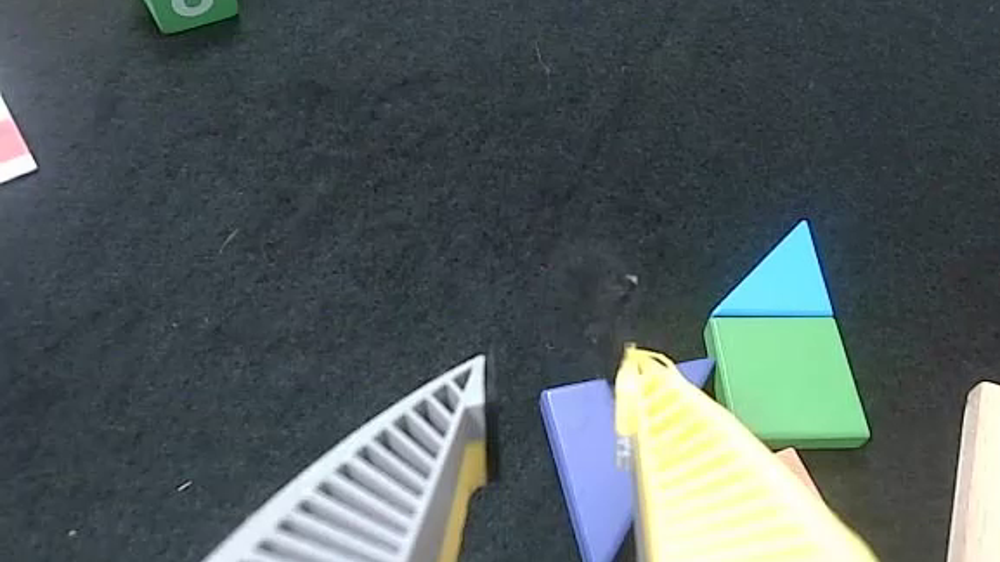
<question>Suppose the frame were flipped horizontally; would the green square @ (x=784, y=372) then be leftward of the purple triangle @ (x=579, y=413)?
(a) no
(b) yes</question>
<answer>b</answer>
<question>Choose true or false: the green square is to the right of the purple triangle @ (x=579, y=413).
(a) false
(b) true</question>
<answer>b</answer>
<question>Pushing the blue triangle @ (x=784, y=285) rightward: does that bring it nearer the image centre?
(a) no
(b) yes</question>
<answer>a</answer>
